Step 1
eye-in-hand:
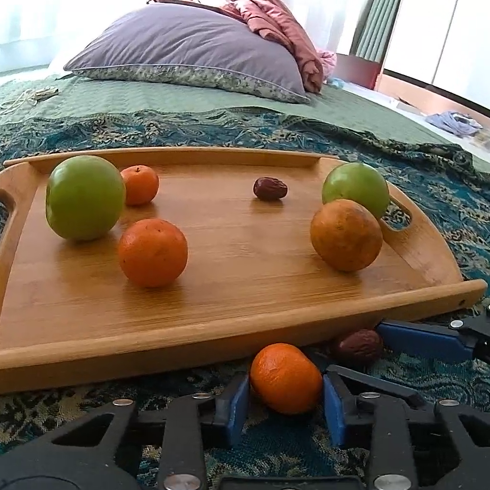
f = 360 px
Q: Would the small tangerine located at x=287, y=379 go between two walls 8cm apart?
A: yep
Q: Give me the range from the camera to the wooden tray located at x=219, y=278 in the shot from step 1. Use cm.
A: 21.7cm
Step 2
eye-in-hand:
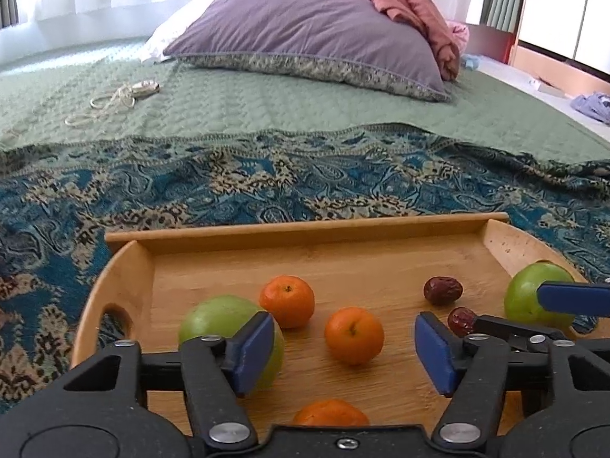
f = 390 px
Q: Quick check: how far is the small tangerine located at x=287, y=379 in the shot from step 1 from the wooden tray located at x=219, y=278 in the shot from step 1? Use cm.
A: 9.8cm
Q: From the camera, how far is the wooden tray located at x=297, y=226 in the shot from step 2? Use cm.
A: 31.4cm
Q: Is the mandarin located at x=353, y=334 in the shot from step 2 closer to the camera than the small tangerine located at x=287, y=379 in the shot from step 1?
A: nope
